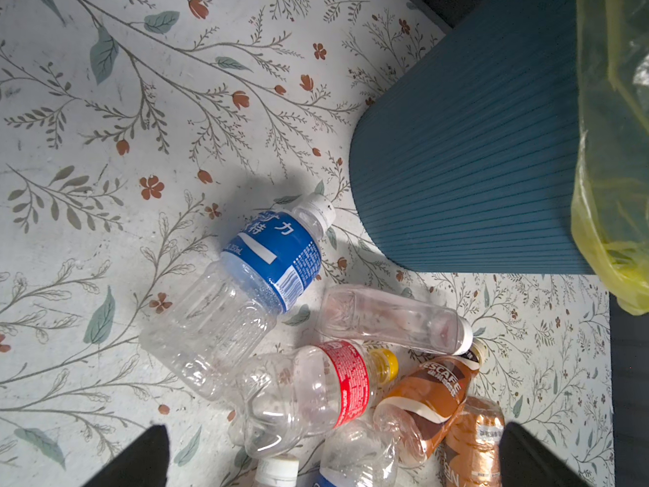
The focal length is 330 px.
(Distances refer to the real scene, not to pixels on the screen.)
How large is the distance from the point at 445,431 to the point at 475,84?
0.266 m

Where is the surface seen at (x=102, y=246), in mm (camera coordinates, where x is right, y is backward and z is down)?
(-150, -230, 3)

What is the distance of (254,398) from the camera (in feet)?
0.701

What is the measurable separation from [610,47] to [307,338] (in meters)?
0.266

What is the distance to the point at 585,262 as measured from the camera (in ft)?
0.686

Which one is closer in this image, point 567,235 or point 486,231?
point 567,235

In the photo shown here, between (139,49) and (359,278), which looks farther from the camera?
(359,278)

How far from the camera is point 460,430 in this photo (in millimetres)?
336

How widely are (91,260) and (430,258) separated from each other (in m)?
0.274

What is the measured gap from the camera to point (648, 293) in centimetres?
18.9

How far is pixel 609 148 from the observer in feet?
0.487

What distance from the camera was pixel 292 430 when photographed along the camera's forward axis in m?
0.217

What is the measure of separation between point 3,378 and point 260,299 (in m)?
0.152

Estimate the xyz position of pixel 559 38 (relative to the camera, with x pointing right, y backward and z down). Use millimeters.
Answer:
(117, -166, -95)

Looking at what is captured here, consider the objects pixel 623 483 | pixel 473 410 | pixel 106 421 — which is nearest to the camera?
pixel 106 421

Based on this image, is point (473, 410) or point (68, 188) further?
point (473, 410)

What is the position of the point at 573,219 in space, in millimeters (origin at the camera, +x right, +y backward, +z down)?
(138, -182, -12)

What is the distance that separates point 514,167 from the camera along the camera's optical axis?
0.200 m

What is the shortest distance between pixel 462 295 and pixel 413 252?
0.465 ft

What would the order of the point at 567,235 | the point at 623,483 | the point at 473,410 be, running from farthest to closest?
the point at 623,483 → the point at 473,410 → the point at 567,235

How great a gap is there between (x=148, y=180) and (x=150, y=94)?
0.062 metres

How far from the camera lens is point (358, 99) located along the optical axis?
368 millimetres

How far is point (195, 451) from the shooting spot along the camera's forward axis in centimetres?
24.5
